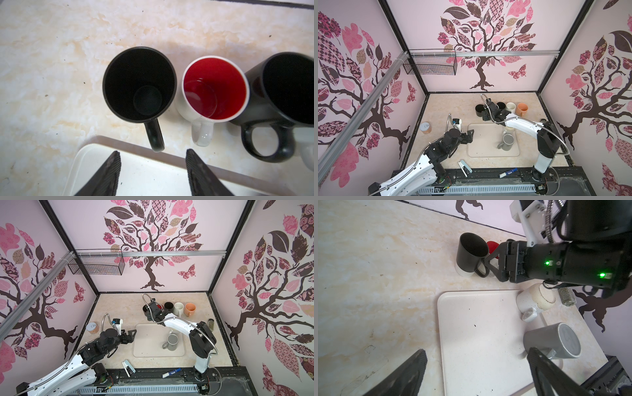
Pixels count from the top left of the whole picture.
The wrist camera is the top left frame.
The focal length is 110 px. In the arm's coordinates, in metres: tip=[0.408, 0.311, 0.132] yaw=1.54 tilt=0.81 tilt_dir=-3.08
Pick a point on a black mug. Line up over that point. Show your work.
Black mug: pixel (280, 91)
Where the gripper would land: (154, 149)
Offset right in the image ~ 0.192 m
Offset up in the image ~ 0.073 m
Image right, in the arm's axes = (cos(yaw), sin(yaw)) = (cos(1.54), sin(1.54)) = (0.031, 1.000)
Image up, in the arm's axes = (-sin(yaw), cos(yaw)) = (-1.000, 0.031)
Move = offset right * image right + offset up * image up = 0.192 * (0.031, 1.000) + 0.073 * (-1.000, 0.031) = (-0.067, 0.194) m
New position = tip + move = (0.408, 0.311) + (-0.067, 0.194) = (0.341, 0.505) m
Distance to move = sqrt((-0.067)**2 + 0.194**2) = 0.205 m
Lined up to begin with (within 0.02 m)? 0.205 >= 0.02, so no
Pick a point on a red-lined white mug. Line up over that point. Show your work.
Red-lined white mug: pixel (214, 88)
Where the gripper would land: (154, 149)
Offset right in the image ~ 0.110 m
Offset up in the image ~ 0.092 m
Image right, in the arm's axes = (cos(yaw), sin(yaw)) = (cos(1.54), sin(1.54)) = (0.031, 1.000)
Image up, in the arm's axes = (-sin(yaw), cos(yaw)) = (-1.000, 0.031)
Move = offset right * image right + offset up * image up = 0.110 * (0.031, 1.000) + 0.092 * (-1.000, 0.031) = (-0.089, 0.113) m
New position = tip + move = (0.408, 0.311) + (-0.089, 0.113) = (0.319, 0.424) m
Distance to move = sqrt((-0.089)**2 + 0.113**2) = 0.144 m
Lined up to begin with (within 0.02 m)? 0.144 >= 0.02, so no
